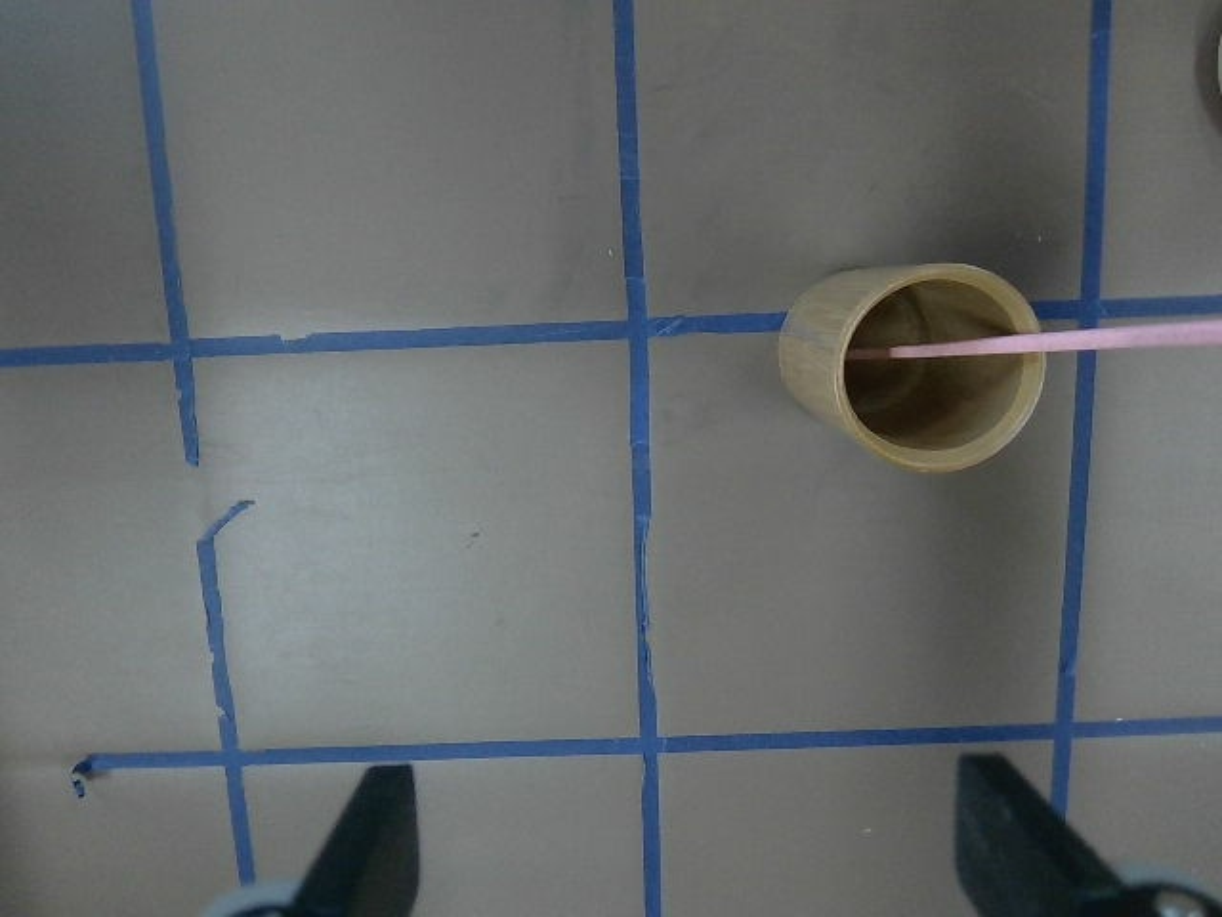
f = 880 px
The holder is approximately eight centimetres in width.
